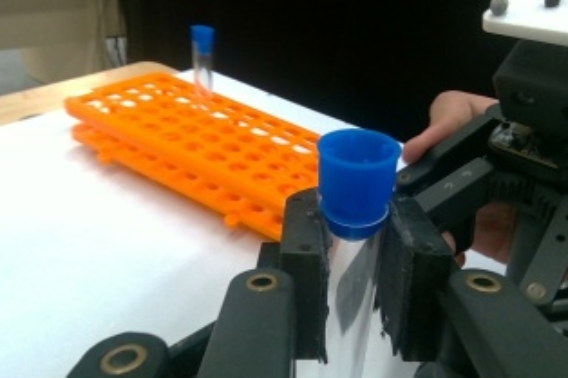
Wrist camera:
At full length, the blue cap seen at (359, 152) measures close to 0.03 metres.
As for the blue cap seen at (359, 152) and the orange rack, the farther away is the orange rack.
